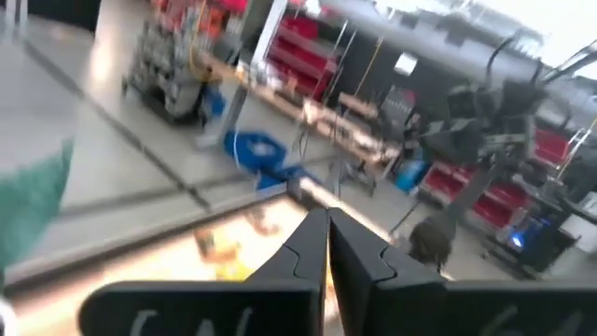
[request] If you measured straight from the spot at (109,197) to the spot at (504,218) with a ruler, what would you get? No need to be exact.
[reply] about 443 cm
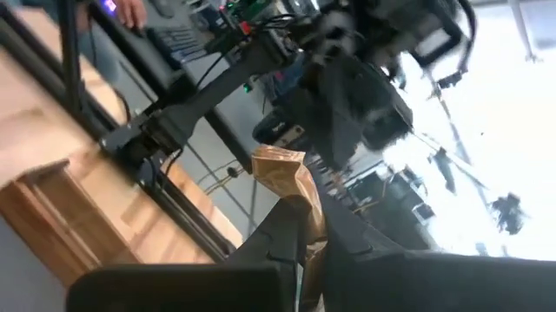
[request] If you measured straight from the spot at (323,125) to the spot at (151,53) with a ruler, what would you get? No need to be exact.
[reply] about 83 cm
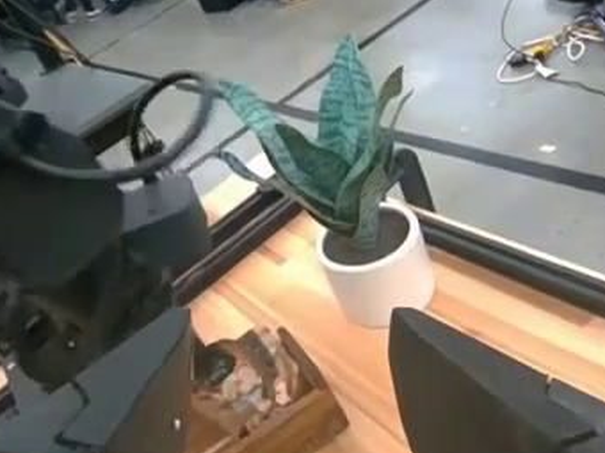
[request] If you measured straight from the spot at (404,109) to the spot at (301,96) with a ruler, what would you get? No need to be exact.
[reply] about 74 cm
